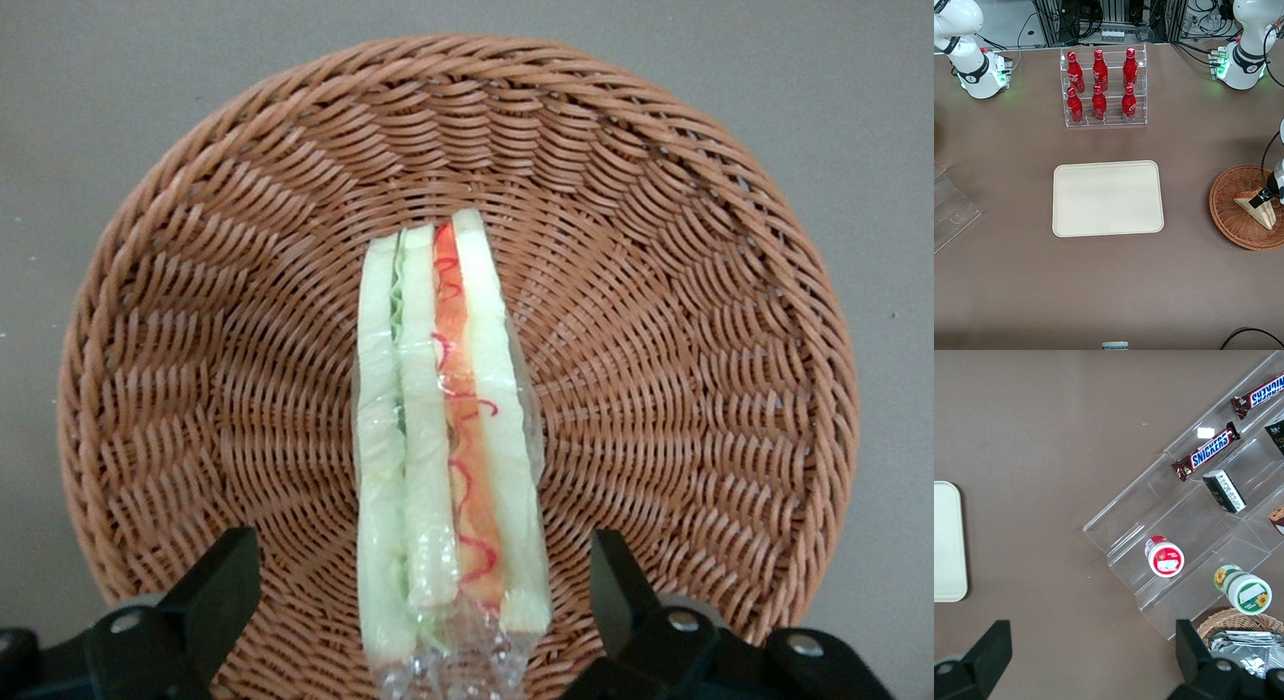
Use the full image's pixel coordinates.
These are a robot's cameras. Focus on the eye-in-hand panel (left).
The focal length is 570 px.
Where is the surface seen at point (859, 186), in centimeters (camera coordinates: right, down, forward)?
(17.0, -7.5, 24.7)

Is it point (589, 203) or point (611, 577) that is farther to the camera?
point (589, 203)

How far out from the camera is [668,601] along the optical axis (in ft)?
0.745

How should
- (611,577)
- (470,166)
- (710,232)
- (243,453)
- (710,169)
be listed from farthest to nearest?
(243,453)
(470,166)
(710,232)
(710,169)
(611,577)

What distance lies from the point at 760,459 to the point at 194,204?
0.236 meters

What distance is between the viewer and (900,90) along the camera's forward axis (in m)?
0.241

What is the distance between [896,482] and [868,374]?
0.057 metres

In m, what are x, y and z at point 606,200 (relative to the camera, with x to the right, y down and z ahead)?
(0.054, -0.063, 0.225)

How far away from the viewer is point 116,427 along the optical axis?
216 millimetres

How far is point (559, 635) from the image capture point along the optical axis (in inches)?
10.28

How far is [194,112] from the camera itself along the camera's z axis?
0.789 feet

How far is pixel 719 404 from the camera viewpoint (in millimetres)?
240

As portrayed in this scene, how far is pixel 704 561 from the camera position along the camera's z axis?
9.47 inches

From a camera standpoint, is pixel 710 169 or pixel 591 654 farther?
pixel 591 654

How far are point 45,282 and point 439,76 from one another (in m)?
0.200

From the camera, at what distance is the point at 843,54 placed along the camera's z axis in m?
0.238

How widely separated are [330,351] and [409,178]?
8.0cm
